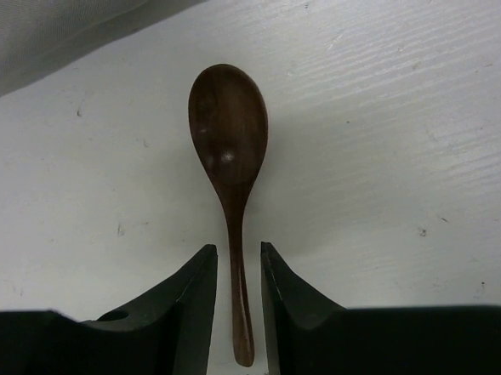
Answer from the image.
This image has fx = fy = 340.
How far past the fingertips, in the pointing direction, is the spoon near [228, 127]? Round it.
Still 3 cm.
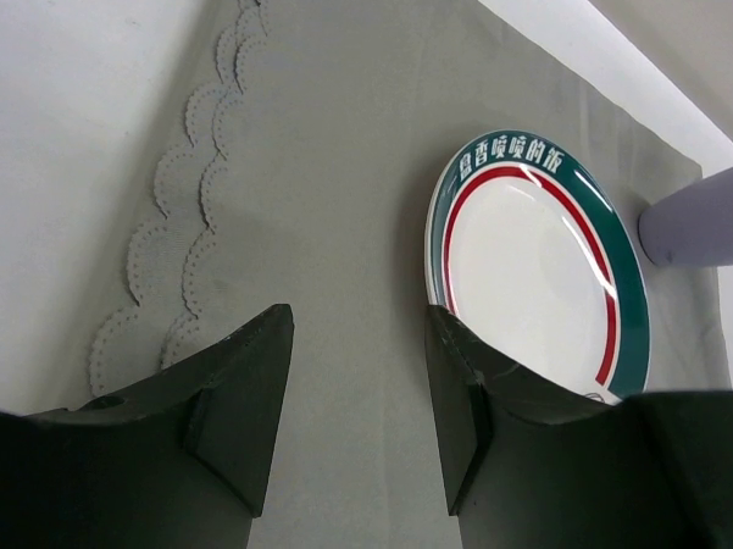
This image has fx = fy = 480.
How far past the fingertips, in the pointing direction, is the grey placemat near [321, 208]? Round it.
Still 8 cm.
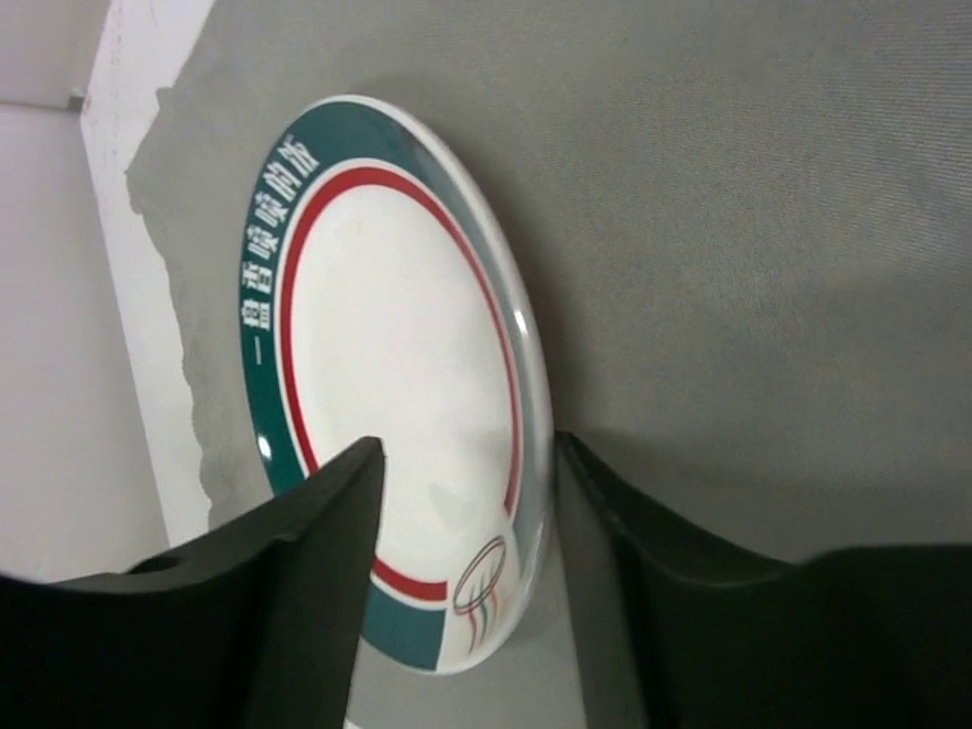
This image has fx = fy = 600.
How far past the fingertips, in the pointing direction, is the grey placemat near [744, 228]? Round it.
Still 2 cm.
